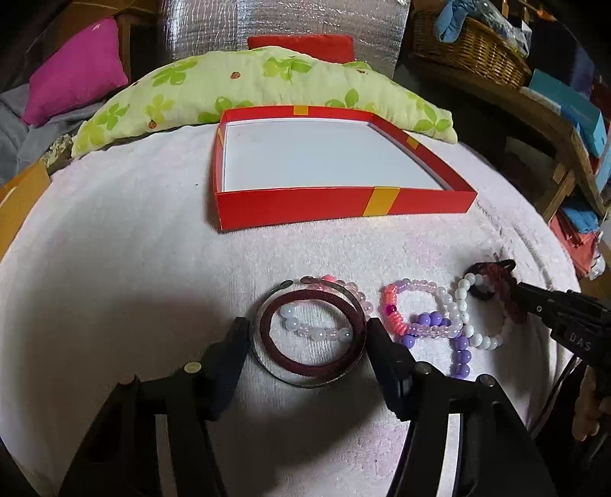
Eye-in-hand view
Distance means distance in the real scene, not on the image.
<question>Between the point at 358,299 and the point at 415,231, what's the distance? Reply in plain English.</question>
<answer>Somewhere around 9.3 centimetres.</answer>
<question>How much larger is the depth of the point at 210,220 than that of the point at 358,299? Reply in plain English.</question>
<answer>That's about 3.6 centimetres.</answer>
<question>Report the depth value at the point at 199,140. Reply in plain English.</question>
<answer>Somewhere near 27.5 centimetres.</answer>
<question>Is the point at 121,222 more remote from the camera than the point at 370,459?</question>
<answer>Yes.</answer>
